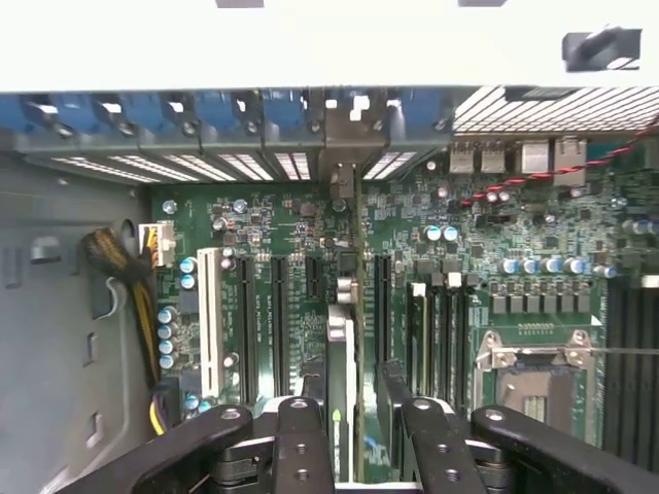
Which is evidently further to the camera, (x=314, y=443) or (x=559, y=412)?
(x=559, y=412)

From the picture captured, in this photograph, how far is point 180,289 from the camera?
240 millimetres

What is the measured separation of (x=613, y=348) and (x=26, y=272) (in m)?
0.310

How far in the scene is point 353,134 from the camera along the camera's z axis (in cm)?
13.3

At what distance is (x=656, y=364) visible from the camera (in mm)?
252

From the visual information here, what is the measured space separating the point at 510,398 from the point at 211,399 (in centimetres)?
18.4

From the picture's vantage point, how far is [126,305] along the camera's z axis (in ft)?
0.725

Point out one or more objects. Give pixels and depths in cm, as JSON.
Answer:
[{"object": "gpu", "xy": [346, 371], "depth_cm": 17.5}, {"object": "processor socket", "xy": [534, 359], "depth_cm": 24.8}]

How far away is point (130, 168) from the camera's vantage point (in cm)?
17.4

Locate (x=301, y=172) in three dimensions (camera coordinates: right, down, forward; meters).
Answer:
(-0.013, -0.039, 0.198)

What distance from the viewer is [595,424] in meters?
0.253

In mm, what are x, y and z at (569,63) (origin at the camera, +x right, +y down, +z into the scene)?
(56, -44, 93)

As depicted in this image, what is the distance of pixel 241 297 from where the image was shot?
0.243 m

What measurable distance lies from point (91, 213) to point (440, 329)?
20.0 centimetres

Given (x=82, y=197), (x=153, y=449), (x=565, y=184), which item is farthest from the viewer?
(x=565, y=184)

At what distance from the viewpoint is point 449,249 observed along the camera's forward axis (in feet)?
0.803

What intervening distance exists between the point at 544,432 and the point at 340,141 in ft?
0.327

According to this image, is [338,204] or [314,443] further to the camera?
[338,204]
